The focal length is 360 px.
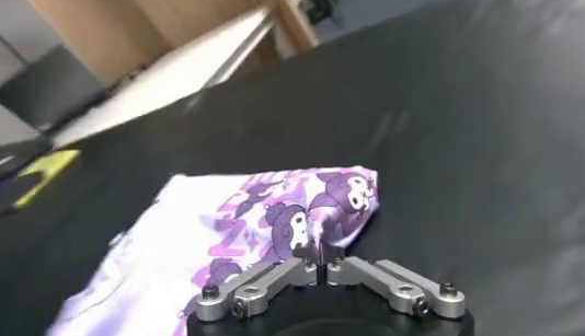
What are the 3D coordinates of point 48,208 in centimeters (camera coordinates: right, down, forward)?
(-50.5, 8.4, 75.3)

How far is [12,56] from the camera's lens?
3.235m

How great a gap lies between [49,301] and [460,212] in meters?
0.479

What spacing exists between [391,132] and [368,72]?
0.131m

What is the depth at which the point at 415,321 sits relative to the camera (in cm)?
14.4

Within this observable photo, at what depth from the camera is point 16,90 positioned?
58.49 inches

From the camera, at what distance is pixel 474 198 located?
228 mm

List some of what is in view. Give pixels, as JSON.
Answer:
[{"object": "printed fabric", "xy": [277, 216]}]

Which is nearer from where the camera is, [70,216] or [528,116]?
[528,116]

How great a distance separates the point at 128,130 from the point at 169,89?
203 millimetres

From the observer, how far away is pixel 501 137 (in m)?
0.251

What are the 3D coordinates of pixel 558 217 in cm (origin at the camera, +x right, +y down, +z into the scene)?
(14.5, 2.7, 19.2)

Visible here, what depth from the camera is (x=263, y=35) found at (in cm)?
113.9

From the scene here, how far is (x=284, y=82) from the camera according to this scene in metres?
0.544

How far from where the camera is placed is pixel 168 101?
3.023 feet

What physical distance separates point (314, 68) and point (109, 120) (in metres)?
0.868

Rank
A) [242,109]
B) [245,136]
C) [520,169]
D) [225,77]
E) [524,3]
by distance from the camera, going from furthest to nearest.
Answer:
1. [225,77]
2. [242,109]
3. [245,136]
4. [524,3]
5. [520,169]

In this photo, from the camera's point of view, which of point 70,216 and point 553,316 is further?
point 70,216
